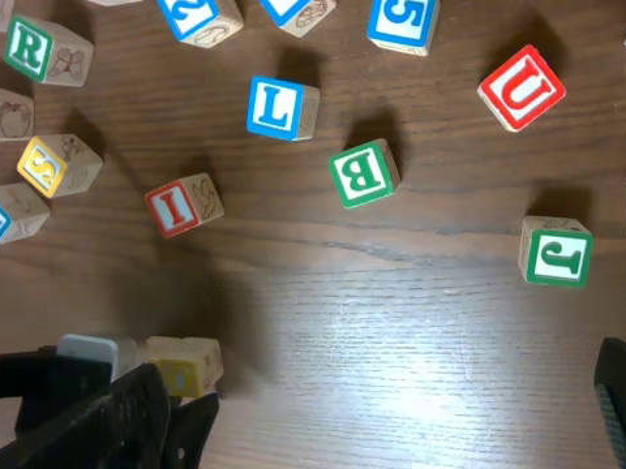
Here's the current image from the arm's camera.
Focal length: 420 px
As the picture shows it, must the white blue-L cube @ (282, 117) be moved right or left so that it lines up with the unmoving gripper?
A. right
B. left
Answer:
A. right
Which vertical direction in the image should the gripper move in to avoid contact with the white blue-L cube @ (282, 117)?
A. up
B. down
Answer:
B. down
